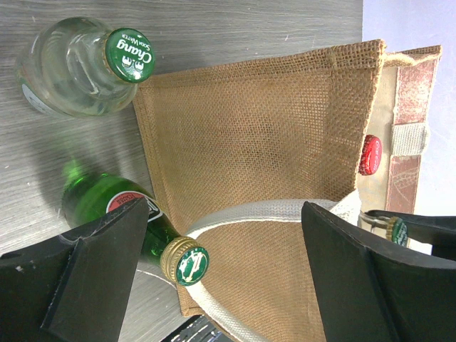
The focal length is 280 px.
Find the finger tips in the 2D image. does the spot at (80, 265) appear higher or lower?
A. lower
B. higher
A
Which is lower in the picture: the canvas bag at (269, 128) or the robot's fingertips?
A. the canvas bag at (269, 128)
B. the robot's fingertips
B
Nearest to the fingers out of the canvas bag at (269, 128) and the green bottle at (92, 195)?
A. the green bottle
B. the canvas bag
B
